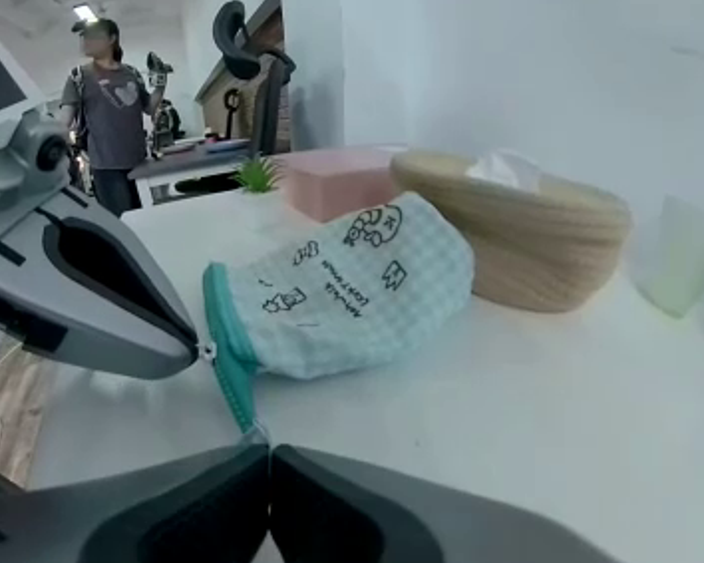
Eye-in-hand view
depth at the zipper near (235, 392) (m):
0.130
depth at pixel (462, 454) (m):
0.126
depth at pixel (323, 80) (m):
0.702
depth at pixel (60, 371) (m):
0.132
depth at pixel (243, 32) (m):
0.619
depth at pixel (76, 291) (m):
0.084
